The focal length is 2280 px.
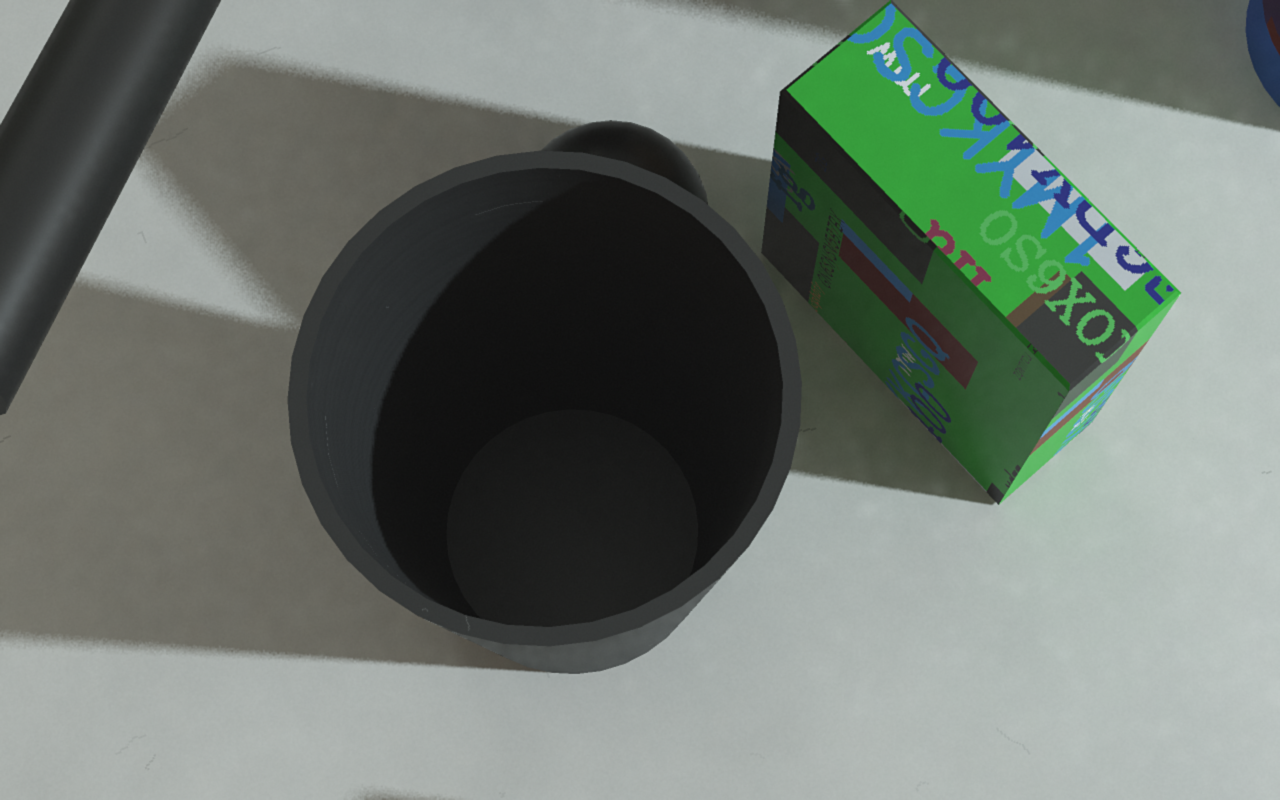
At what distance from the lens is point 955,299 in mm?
398

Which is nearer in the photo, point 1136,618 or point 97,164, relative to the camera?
point 97,164

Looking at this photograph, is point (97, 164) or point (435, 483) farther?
point (435, 483)

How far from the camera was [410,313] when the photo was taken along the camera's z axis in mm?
397

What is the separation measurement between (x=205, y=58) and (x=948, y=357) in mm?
180

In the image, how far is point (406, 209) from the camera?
14.54 inches

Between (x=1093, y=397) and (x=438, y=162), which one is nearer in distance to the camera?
(x=1093, y=397)

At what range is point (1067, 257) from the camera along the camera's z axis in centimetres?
38.8

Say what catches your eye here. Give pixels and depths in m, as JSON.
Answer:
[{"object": "box", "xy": [953, 252], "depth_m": 0.389}]

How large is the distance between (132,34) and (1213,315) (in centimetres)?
23.1

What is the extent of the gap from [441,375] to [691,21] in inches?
4.54

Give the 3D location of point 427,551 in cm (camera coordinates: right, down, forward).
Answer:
(-4.1, 2.9, 43.7)

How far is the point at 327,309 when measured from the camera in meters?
0.365

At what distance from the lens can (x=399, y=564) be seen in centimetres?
38.8

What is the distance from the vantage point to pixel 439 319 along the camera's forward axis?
0.408m

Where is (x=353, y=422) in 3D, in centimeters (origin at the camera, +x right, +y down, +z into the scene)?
(-4.9, 0.4, 38.9)

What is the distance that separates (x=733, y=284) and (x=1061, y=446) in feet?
0.379

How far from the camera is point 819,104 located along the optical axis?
396 mm
